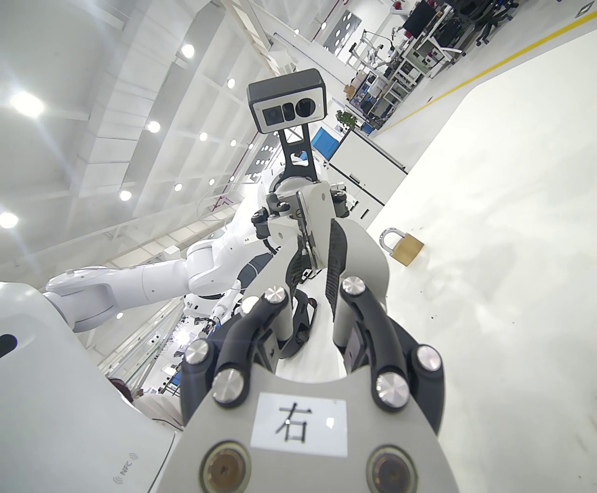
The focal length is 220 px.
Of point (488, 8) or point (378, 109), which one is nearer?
point (488, 8)

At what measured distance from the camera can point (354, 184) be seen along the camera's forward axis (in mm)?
2093

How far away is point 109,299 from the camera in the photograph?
440 millimetres

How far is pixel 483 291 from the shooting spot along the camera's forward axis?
203 millimetres

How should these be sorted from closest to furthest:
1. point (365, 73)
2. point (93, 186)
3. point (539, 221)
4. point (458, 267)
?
point (539, 221), point (458, 267), point (93, 186), point (365, 73)

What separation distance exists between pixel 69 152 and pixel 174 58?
84.60 inches

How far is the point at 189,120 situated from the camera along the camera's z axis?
444.8cm

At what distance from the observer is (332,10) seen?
537.4cm

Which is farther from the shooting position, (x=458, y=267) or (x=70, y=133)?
(x=70, y=133)

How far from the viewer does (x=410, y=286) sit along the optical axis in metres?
0.31

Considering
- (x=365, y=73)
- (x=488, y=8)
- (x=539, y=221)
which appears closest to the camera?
(x=539, y=221)

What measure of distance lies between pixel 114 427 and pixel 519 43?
3596mm

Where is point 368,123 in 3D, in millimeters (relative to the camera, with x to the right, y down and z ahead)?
(1769, -2780, 5618)

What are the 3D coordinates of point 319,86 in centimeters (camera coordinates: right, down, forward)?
(1.7, -12.4, 18.6)

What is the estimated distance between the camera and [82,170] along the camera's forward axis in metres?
3.25

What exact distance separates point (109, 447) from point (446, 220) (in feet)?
1.83

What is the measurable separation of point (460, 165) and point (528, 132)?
4.28 inches

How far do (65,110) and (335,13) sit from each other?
20.652 ft

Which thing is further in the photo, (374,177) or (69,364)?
(374,177)

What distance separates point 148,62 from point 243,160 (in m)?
3.73

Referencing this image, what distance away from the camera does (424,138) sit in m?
2.81

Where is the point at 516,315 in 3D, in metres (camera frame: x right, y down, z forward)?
(0.172, 0.066, 0.163)

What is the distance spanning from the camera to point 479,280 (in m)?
0.21
